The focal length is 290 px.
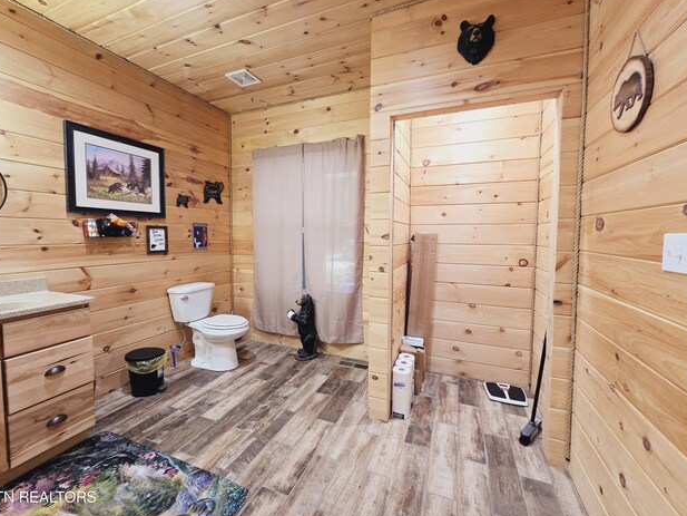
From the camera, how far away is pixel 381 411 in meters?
1.96

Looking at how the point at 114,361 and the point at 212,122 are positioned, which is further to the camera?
the point at 212,122

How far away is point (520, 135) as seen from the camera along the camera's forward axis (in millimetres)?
2264

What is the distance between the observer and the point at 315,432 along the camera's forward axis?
72.5 inches

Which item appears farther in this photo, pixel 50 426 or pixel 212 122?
pixel 212 122

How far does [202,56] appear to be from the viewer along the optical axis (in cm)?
224

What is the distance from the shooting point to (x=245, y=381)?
2456 mm

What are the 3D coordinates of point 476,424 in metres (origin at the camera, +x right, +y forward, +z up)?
(0.88, 1.93, -1.10)

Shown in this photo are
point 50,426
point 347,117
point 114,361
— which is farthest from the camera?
point 347,117

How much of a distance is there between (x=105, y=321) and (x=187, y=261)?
85 cm

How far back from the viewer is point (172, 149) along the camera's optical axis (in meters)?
2.66

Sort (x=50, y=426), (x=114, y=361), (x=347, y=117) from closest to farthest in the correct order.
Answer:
(x=50, y=426)
(x=114, y=361)
(x=347, y=117)

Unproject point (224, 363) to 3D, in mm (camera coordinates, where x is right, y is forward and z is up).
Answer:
(-1105, 2646, -975)

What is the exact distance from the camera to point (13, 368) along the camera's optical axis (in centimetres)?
139

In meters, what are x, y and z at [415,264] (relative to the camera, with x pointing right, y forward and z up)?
(0.64, 2.55, -0.06)

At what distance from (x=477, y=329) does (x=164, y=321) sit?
2806mm

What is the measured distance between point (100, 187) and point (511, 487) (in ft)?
10.6

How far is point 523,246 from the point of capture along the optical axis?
230cm

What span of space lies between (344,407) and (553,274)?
5.29 ft

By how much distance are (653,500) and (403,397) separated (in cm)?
122

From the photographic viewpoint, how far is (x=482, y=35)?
154 cm

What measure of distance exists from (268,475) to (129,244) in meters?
2.06

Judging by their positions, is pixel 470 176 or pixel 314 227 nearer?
pixel 470 176
